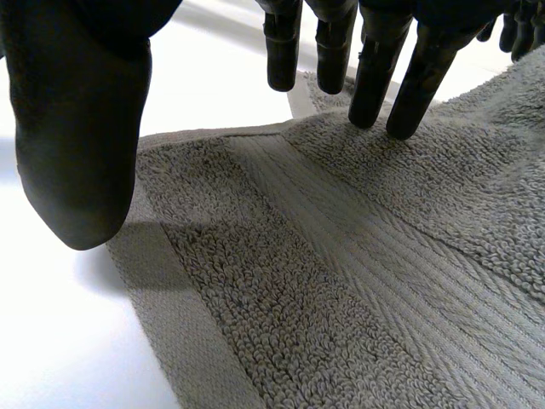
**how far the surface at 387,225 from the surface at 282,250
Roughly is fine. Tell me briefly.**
Around 43 mm.

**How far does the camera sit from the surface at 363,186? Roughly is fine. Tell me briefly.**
Depth: 144 mm.

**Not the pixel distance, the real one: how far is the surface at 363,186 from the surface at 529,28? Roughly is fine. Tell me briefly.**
Close to 261 mm.

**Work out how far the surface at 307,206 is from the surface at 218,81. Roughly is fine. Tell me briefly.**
Roughly 162 mm.

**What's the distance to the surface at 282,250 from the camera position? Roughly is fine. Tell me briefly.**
125 mm, roughly.

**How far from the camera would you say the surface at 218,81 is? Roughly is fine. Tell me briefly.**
About 257 mm from the camera.

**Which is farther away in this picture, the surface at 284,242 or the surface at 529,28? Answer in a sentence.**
I'd go with the surface at 529,28.

